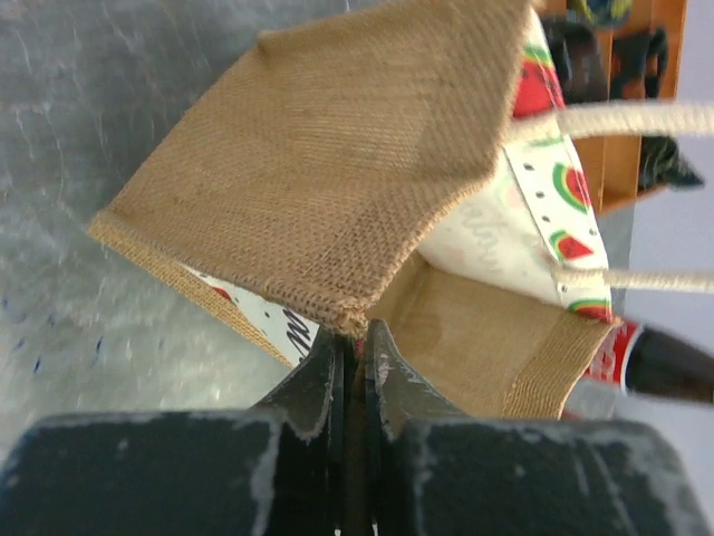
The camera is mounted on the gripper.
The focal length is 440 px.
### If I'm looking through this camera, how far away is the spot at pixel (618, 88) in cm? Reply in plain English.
The spot at pixel (618, 88) sits 40.8 centimeters from the camera.

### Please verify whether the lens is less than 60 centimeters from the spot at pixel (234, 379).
Yes.

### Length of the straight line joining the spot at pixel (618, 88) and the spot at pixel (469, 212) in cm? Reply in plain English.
The direct distance between the spot at pixel (618, 88) and the spot at pixel (469, 212) works out to 28.0 centimeters.

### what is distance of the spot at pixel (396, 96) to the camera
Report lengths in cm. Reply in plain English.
The estimated depth of the spot at pixel (396, 96) from the camera is 15.9 centimeters.

